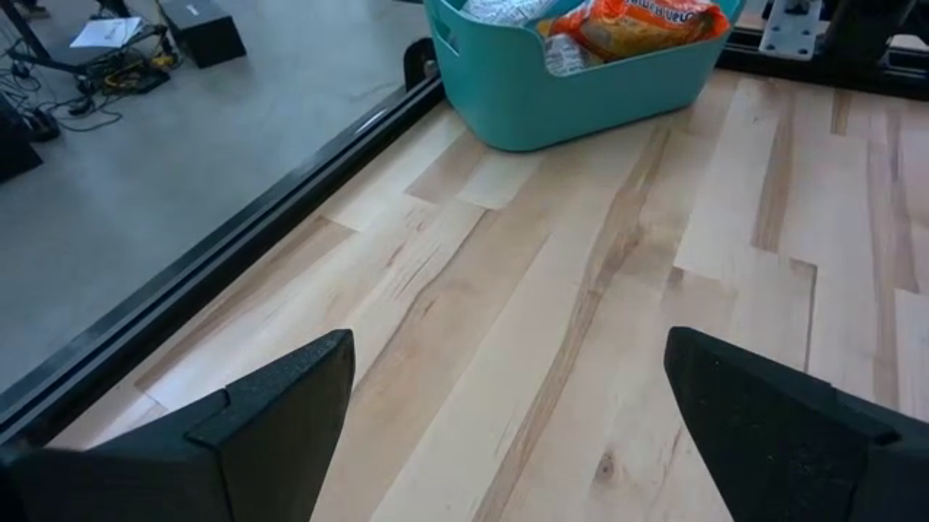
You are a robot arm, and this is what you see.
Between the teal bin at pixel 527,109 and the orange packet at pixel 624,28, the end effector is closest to the teal bin.
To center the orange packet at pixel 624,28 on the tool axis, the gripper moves 11.5 cm right and 10.7 cm up.
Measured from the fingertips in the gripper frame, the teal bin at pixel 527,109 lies 3.7 cm right, 4.4 cm up and 30.7 cm forward.
